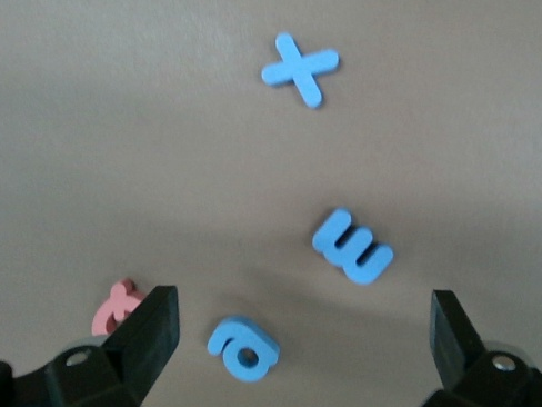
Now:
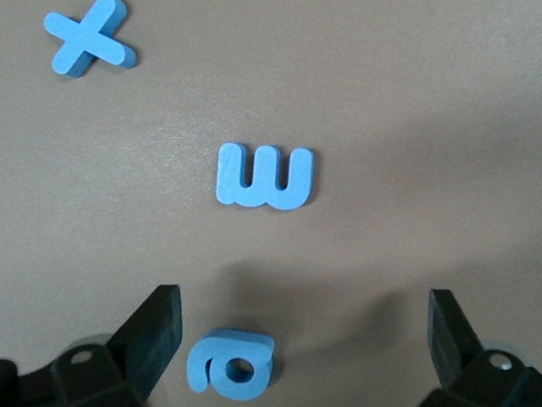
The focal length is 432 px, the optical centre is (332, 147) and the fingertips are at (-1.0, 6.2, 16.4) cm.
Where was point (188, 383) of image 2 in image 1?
[207, 347]
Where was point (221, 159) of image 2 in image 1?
[333, 219]
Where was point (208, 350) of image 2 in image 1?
[229, 331]
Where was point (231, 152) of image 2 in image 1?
[343, 220]
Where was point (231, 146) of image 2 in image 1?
[346, 215]
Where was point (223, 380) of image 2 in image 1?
[233, 359]
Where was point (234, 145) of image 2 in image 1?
[348, 215]
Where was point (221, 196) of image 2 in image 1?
[316, 242]
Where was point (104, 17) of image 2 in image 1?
[322, 66]
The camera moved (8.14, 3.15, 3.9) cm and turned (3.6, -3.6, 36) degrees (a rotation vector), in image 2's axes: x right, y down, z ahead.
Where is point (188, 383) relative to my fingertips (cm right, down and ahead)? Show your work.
Match in image 1: (207, 347)
Lens distortion: small
With the camera's turn undone = (207, 347) rotated by (-3.6, 3.6, -36) degrees = (383, 407)
Parallax in x = 383 - 188 = 195 px
Pixels from centre = 383 - 332 = 51 px
Depth = (focal length · move right - pixels from centre · move ahead) / parallax = (432 · 8.14 - 51 · 3.9) / 195 = (3516.48 - 198.9) / 195 = 3317.58 / 195 = 17.0 cm
Right of the camera = (x - centre x) · depth / focal length = (188 - 332) · 17.0 / 432 = -5.7 cm
Down from the camera = (y - centre y) · depth / focal length = (383 - 147) · 17.0 / 432 = 9.3 cm
Offset = (right, down, depth) - fingertips = (-5.7, 9.3, 17.0) - (-1.0, 6.2, 16.4) = (-4.7, 3.1, 0.6) cm
Between the fingers? no
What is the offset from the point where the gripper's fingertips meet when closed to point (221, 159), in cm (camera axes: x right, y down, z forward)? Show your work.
Match in image 1: (333, 219)
Lens distortion: small
With the camera's turn undone = (333, 219) rotated by (-3.6, 3.6, -36) degrees = (410, 223)
Parallax in x = 410 - 221 = 189 px
Pixels from centre = 410 - 332 = 78 px
Depth = (focal length · move right - pixels from centre · move ahead) / parallax = (432 · 8.14 - 78 · 3.9) / 189 = (3516.48 - 304.2) / 189 = 3212.28 / 189 = 17.0 cm
Right of the camera = (x - centre x) · depth / focal length = (221 - 332) · 17.0 / 432 = -4.4 cm
Down from the camera = (y - centre y) · depth / focal length = (159 - 147) · 17.0 / 432 = 0.5 cm
Offset = (right, down, depth) - fingertips = (-4.4, 0.5, 17.0) - (-1.0, 6.2, 16.4) = (-3.4, -5.7, 0.6) cm
Between the fingers? no
